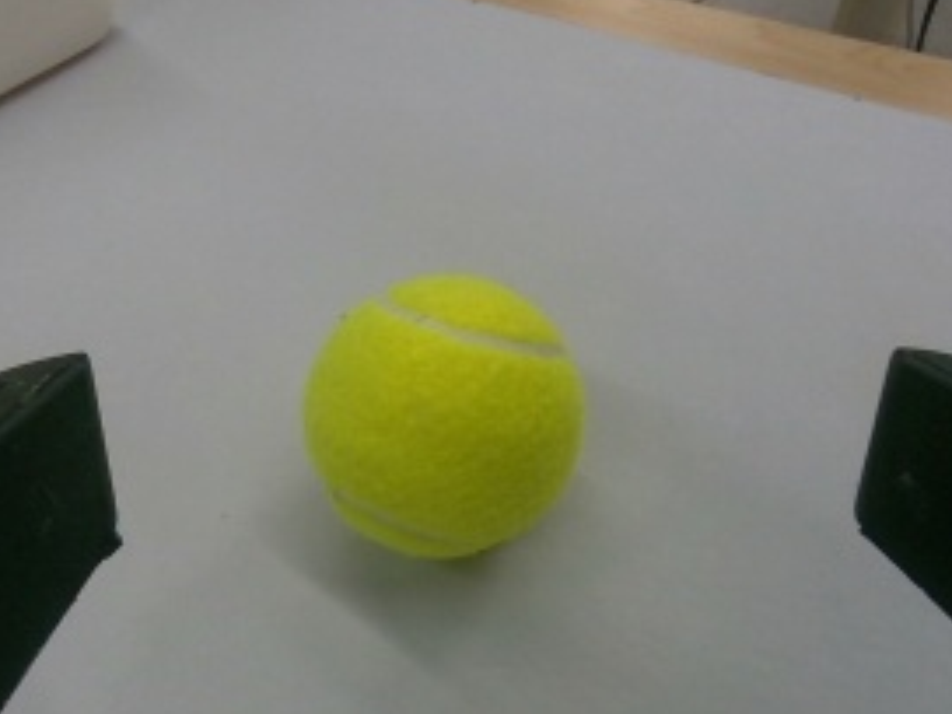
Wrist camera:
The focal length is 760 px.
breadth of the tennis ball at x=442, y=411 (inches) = 2.4
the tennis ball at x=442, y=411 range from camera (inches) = 6.1
